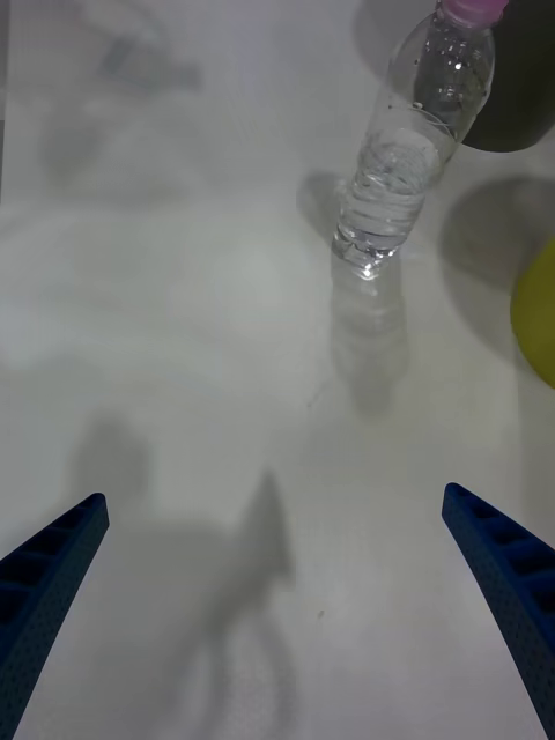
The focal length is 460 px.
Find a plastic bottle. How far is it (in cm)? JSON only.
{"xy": [434, 88], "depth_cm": 25.5}
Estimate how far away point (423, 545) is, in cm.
32.3
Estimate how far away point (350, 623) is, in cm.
30.0
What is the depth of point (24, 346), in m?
0.340
